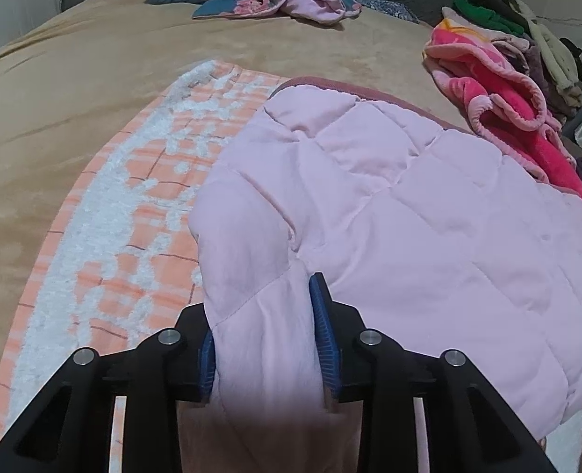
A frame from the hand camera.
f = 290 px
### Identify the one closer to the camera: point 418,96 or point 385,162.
Point 385,162.

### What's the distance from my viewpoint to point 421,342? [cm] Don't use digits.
Thirteen centimetres.

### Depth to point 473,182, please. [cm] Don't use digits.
Twenty centimetres.

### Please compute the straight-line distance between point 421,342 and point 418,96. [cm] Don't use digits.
Fifty-four centimetres.

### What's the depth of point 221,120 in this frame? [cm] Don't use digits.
Thirty-two centimetres.

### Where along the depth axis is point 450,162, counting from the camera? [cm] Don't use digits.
Twenty centimetres.

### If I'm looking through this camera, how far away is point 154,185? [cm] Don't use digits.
Twenty-five centimetres.

